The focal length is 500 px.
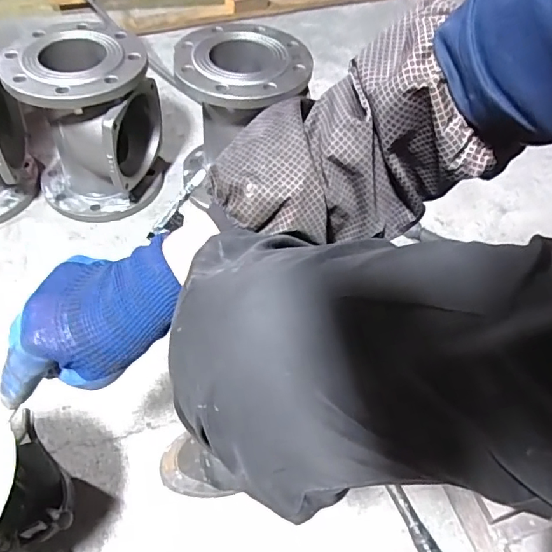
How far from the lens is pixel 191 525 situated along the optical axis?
0.58 m

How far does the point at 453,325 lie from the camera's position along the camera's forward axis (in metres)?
0.24

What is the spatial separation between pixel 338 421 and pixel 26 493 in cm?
39.6

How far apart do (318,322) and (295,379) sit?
26mm

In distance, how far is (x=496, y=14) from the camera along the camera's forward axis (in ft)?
0.76

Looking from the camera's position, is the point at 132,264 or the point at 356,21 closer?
the point at 132,264

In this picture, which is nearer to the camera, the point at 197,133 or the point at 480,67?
the point at 480,67

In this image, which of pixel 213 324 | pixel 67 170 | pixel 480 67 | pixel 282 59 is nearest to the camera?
pixel 213 324

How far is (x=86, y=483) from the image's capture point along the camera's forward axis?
584mm

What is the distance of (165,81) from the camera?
1.16 m

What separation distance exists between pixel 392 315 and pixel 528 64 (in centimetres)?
12.6

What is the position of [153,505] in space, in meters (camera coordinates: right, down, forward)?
(-0.146, 0.272, 0.581)

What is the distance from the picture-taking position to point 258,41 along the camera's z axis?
0.80 metres

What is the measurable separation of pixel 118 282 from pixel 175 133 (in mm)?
764

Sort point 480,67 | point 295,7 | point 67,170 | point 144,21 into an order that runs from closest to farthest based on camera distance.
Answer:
1. point 480,67
2. point 67,170
3. point 144,21
4. point 295,7

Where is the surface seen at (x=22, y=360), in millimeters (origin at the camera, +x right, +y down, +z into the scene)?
(-168, 56, 320)

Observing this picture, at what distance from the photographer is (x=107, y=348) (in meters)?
0.32

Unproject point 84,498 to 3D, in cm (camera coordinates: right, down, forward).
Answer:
(-22.6, 26.2, 57.2)

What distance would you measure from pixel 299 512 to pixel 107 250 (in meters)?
0.67

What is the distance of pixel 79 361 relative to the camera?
0.32m

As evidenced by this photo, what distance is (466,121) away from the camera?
0.907ft

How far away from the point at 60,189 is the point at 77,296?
2.061 ft

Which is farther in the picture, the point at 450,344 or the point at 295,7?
the point at 295,7
